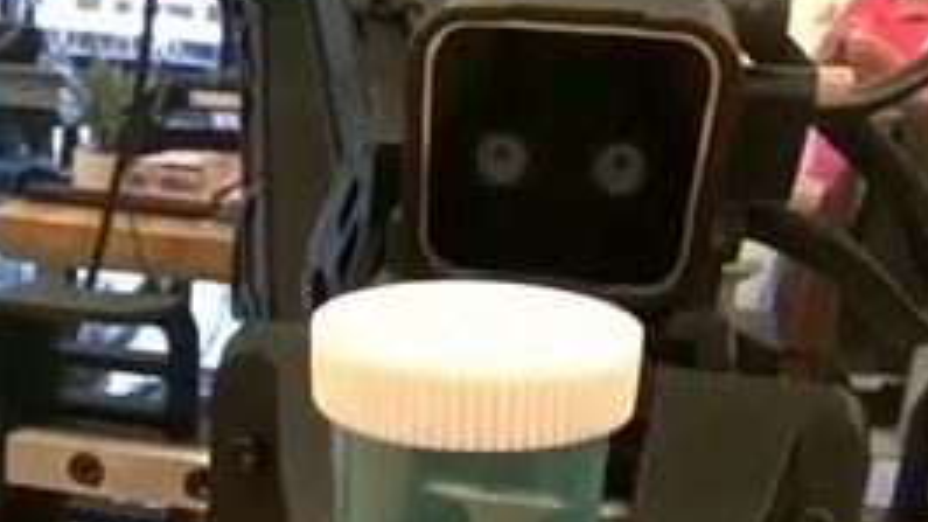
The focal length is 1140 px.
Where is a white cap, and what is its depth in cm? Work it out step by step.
Location: (464, 369)
Edge pixels: (313, 366), (639, 366)
Size in pixels = 639 - 313 = 326 px
True size ≈ 2.5 cm
Depth = focal length · true size / size in pixels = 1140 · 2.5 / 326 = 8.7 cm
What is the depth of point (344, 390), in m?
0.087
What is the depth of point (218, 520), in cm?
16.9
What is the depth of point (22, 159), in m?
3.765
